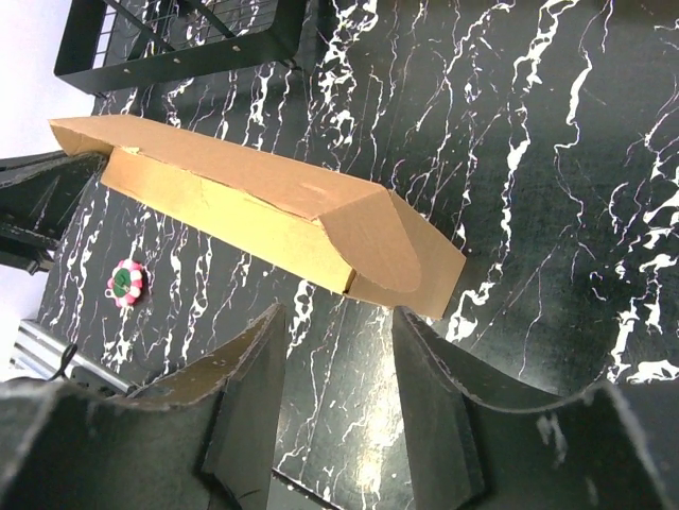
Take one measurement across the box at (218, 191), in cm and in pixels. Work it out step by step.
Actual span ≈ 33.7 cm
Edge pixels: (57, 138), (459, 272)
Span in the image = sqrt((459 - 57)^2 + (272 - 138)^2) = 424 px
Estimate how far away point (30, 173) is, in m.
0.302
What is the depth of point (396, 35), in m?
0.439
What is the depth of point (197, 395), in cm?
7.0
